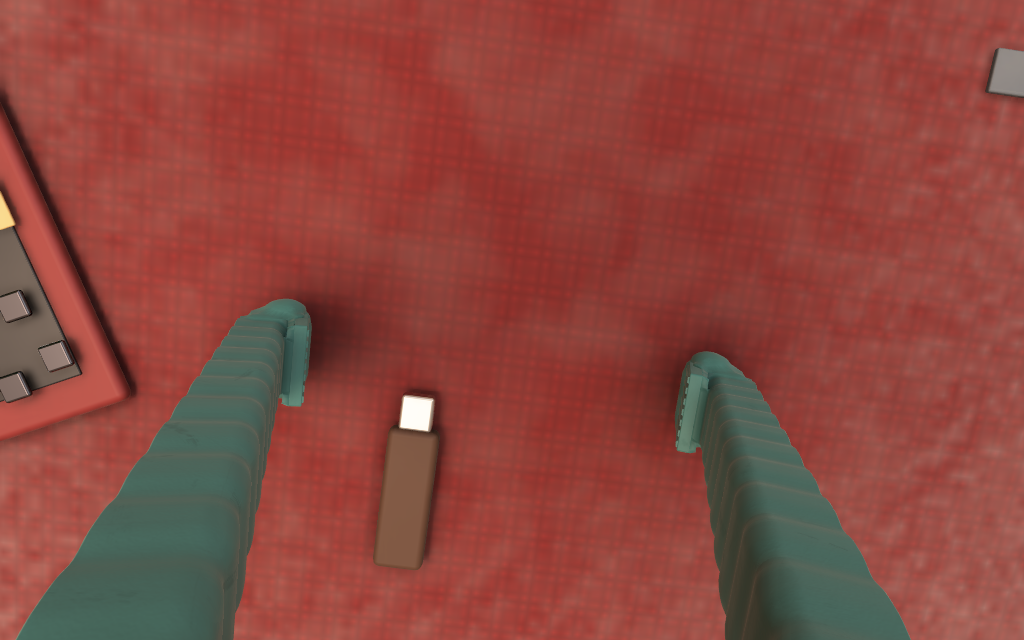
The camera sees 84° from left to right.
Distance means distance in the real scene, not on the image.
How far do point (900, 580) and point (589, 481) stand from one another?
198mm

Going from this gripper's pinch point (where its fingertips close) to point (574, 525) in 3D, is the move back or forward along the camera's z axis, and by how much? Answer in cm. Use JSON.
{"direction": "forward", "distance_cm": 2.7}

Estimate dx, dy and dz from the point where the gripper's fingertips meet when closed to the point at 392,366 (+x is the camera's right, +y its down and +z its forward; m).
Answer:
(-0.057, -0.001, 0.010)

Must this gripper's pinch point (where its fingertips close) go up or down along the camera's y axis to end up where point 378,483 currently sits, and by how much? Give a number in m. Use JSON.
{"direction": "down", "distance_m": 0.066}

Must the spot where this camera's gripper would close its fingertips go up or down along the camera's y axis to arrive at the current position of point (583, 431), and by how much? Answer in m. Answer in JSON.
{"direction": "down", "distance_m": 0.037}

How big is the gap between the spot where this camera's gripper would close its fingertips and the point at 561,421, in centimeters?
5.0

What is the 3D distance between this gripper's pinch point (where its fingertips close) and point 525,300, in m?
0.040

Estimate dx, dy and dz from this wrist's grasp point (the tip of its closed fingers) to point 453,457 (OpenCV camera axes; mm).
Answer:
(-25, 51, 19)

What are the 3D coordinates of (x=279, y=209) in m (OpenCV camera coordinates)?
(-0.121, -0.058, 0.298)

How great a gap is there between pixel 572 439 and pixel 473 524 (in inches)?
2.97

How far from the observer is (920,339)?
31.7 centimetres

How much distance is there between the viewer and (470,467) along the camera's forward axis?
322 mm

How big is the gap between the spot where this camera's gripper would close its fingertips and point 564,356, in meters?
0.039

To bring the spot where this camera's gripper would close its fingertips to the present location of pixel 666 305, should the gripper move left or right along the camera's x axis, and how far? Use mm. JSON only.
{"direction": "right", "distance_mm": 92}

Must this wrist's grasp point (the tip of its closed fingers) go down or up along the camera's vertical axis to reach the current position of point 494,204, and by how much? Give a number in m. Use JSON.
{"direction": "up", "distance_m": 0.087}

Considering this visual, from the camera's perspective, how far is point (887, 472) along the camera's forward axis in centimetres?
32.9

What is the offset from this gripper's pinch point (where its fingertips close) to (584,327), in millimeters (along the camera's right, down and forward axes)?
(48, -22, 10)

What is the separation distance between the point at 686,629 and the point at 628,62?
323 millimetres

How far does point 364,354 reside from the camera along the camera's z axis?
1.019 ft

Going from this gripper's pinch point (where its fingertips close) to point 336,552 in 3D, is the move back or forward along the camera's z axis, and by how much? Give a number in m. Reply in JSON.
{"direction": "forward", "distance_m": 0.026}
